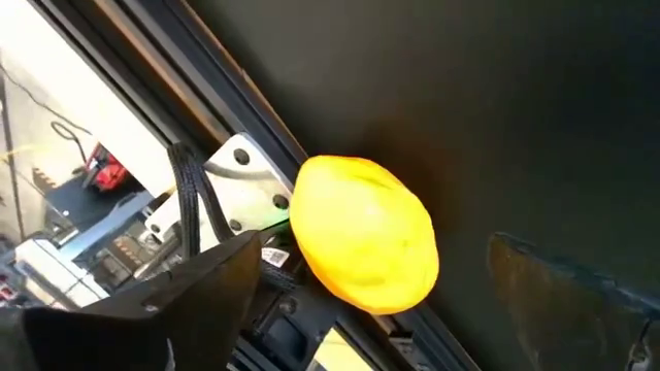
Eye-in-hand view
<question>how far forward along the approach axis is the lemon seen at [361, 220] relative to the finger tips
(Unit: millimetres) Format: JSON</question>
<answer>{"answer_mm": 14}</answer>
